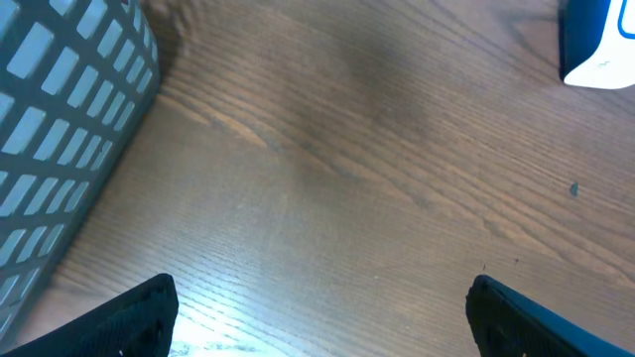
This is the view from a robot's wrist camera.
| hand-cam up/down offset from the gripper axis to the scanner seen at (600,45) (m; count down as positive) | -0.052 |
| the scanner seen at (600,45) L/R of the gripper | right |
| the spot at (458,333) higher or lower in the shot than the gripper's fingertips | lower |
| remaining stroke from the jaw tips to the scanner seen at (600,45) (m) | 0.279 |
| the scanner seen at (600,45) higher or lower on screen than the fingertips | higher |
